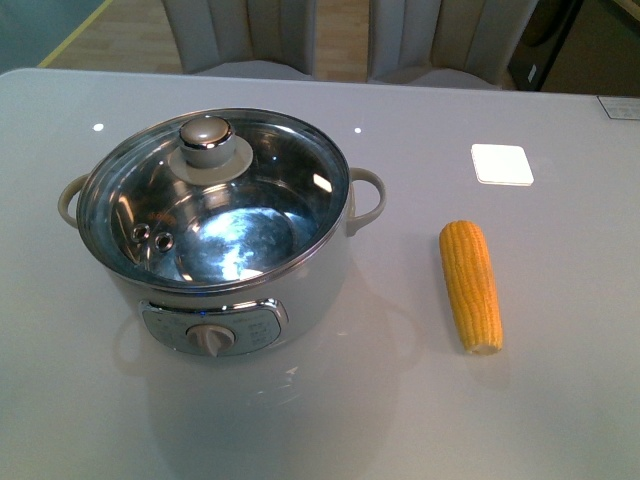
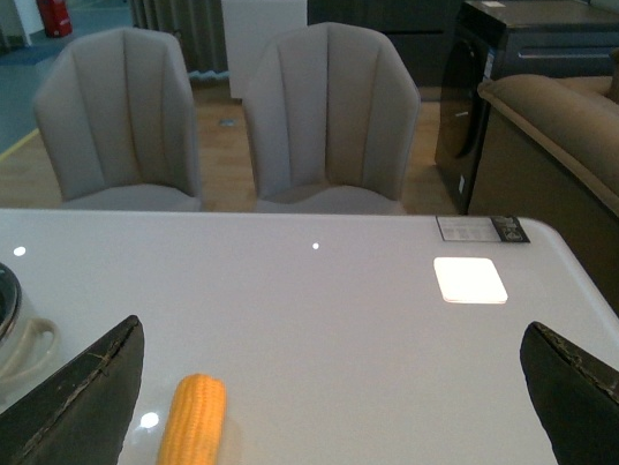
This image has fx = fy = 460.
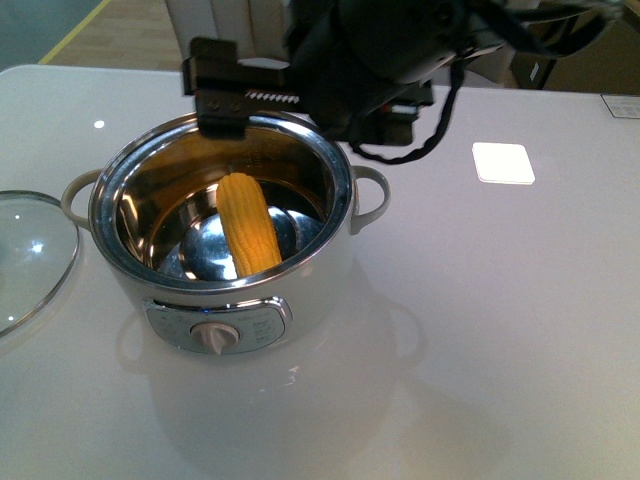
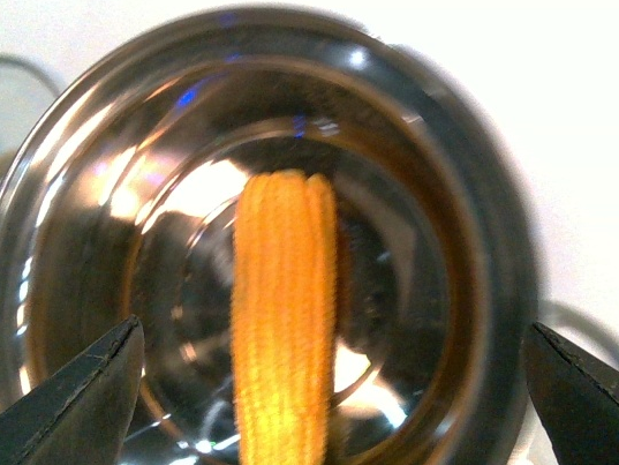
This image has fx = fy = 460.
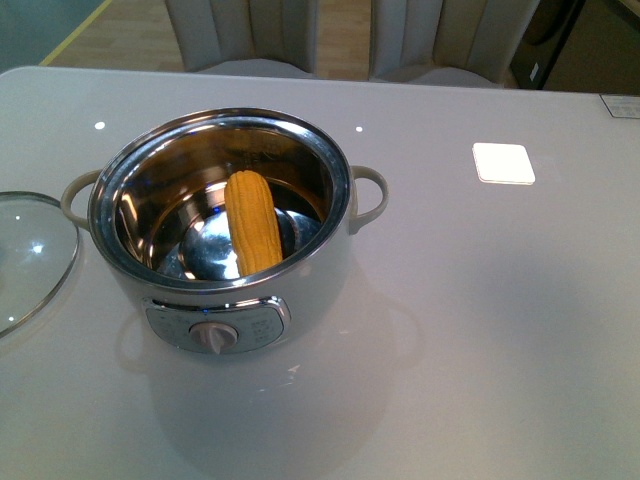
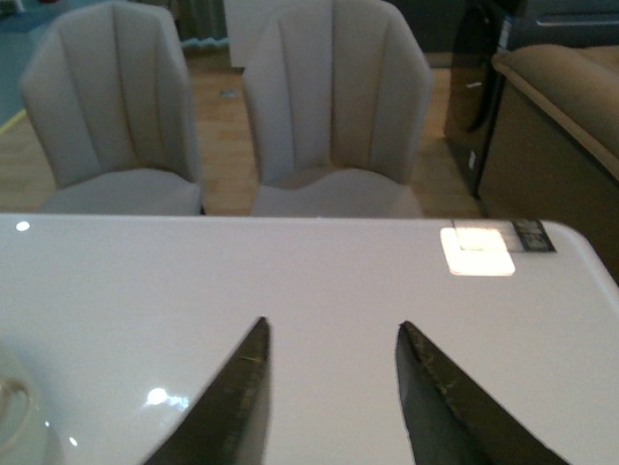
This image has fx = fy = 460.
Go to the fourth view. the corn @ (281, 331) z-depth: 22.7 centimetres
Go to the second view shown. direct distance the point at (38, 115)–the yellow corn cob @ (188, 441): 112.4 centimetres
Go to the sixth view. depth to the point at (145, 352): 54.0 centimetres
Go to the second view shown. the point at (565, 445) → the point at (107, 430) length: 8.5 centimetres
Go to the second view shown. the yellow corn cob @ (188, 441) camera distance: 38.5 centimetres
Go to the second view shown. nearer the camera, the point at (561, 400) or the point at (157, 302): the point at (561, 400)
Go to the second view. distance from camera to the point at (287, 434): 45.0 centimetres
